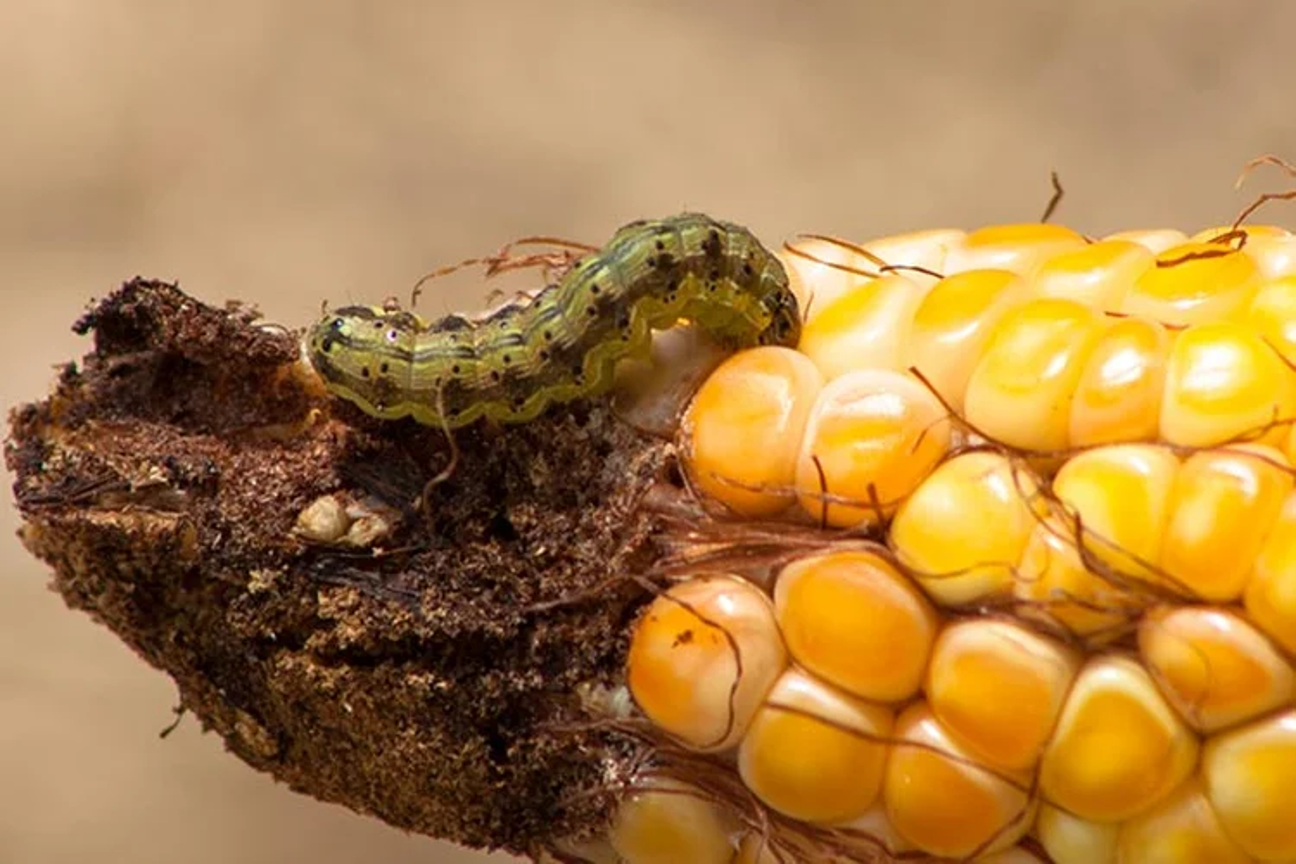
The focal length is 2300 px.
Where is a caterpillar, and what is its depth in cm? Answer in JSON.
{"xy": [559, 327], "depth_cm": 11.9}
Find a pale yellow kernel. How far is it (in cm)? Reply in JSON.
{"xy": [705, 659], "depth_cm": 11.4}
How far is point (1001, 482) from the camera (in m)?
0.109
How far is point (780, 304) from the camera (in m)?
0.120
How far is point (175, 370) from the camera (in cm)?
12.9
